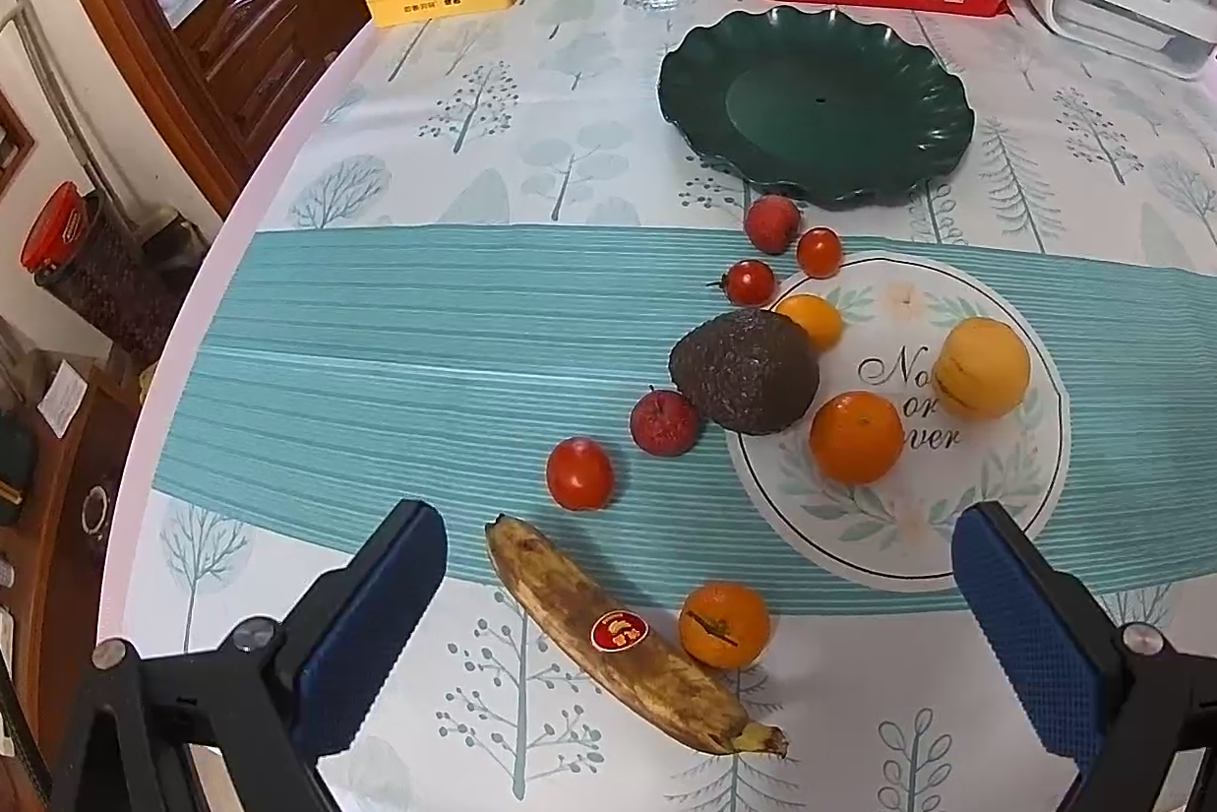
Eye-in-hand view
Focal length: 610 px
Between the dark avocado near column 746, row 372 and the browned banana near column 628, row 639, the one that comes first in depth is the browned banana.
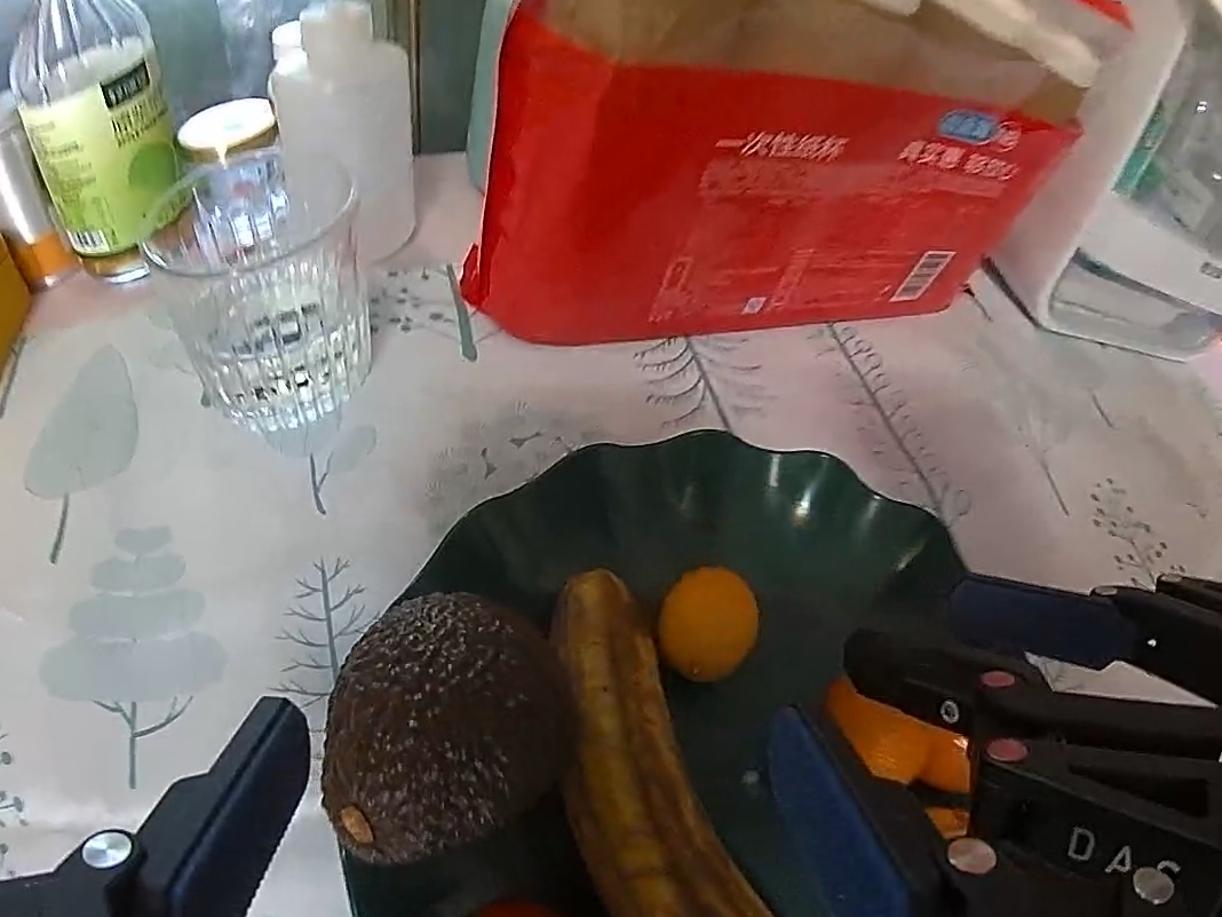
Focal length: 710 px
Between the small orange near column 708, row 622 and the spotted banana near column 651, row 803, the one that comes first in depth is the spotted banana.
